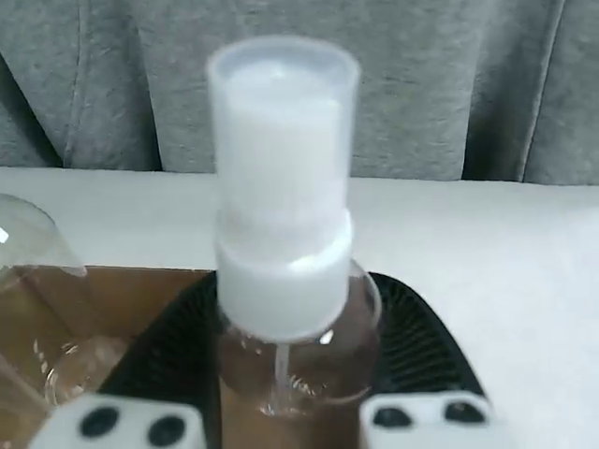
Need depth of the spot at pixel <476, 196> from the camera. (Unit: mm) Around 273 millimeters
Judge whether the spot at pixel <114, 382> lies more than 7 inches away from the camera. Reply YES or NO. NO
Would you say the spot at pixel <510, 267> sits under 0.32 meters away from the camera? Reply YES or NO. YES
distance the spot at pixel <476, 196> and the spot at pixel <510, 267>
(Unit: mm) Around 58 millimeters
